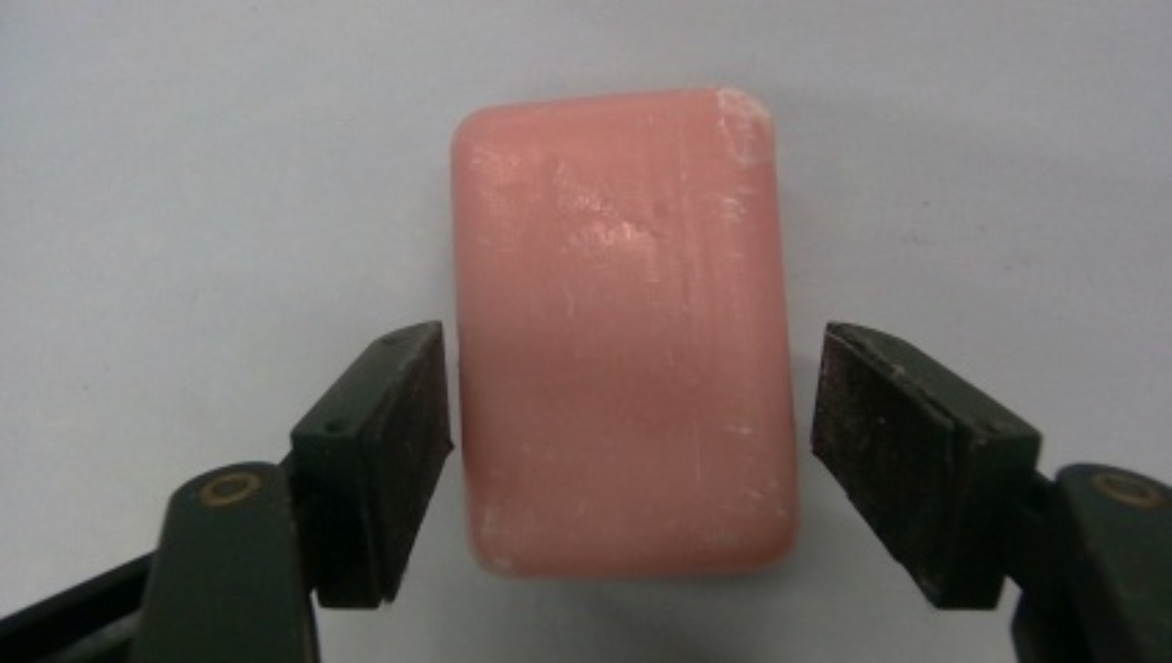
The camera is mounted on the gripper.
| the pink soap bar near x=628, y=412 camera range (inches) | 3.4 |
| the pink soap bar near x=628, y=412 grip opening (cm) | 4.9 |
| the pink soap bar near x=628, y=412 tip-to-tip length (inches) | 2.8 |
